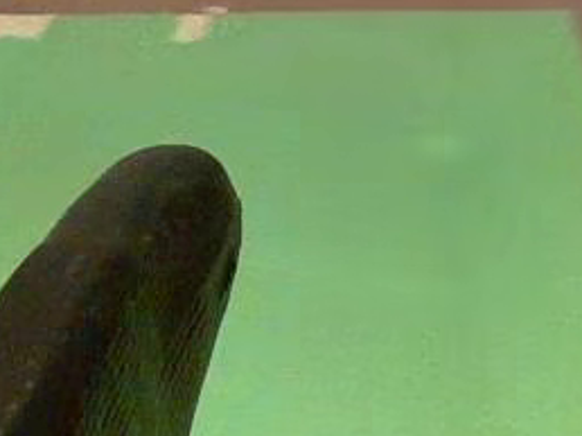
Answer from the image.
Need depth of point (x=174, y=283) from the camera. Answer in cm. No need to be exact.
9 cm
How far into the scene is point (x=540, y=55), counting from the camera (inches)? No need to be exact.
20 in
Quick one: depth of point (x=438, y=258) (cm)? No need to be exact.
39 cm
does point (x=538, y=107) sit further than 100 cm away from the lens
no
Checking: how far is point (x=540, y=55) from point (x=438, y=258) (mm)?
182 mm
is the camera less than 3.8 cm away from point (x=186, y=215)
no
